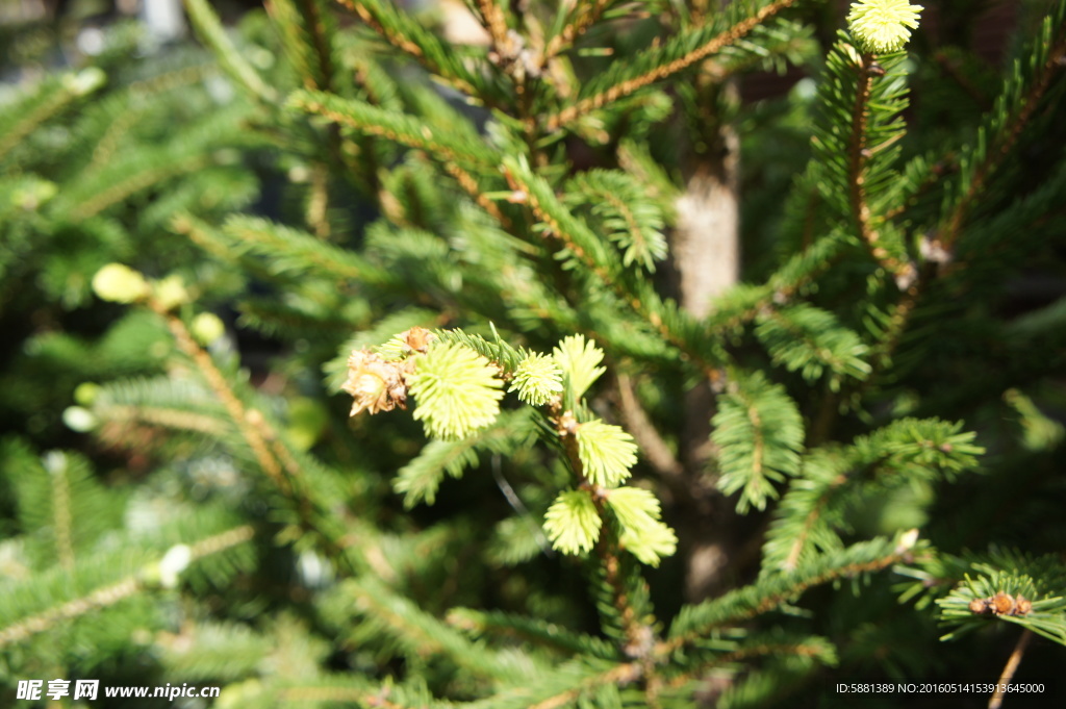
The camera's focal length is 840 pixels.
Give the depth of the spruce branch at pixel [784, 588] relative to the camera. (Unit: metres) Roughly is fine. I'd estimate 0.30 m.
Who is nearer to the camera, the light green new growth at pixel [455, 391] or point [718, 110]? The light green new growth at pixel [455, 391], I think.
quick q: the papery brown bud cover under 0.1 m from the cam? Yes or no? no
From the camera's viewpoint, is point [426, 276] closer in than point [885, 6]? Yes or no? no
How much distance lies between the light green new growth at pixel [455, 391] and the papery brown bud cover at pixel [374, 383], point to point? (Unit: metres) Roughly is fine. It comes to 0.02 m.
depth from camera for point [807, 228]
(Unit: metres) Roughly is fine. I'd say 0.35 m.
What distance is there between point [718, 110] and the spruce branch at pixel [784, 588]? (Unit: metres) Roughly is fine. My estimate is 0.21 m.
